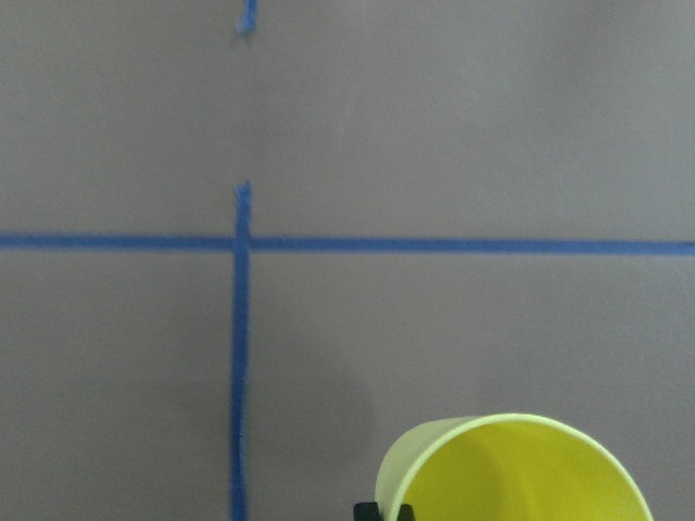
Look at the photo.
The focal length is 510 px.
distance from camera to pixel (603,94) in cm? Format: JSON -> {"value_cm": 37.3}
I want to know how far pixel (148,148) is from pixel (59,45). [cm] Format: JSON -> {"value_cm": 10.5}
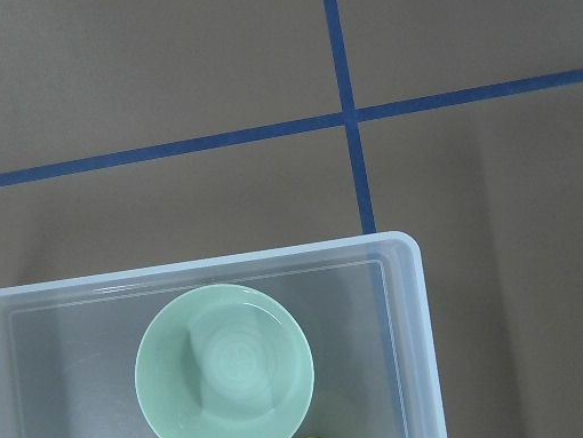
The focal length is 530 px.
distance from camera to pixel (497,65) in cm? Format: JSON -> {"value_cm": 38.7}
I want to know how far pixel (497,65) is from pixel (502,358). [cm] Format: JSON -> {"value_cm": 21.4}
